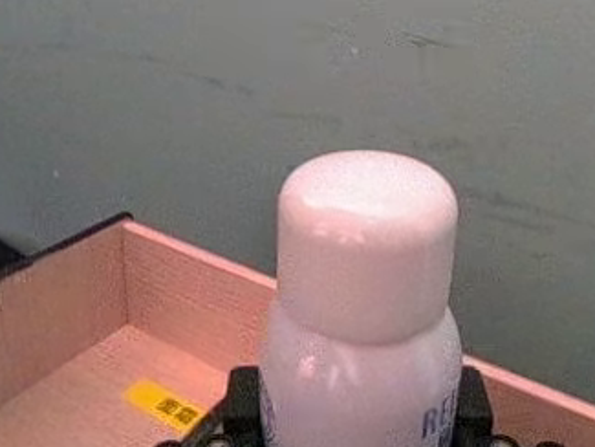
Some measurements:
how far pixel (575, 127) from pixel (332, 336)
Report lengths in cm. 17.9 cm.
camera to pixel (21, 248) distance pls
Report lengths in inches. 22.8 in.
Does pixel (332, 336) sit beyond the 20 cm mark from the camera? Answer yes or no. No.
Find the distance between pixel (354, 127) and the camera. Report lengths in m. 0.332 m.
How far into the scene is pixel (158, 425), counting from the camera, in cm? 29.1 cm.
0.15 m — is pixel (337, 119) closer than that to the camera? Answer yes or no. No.
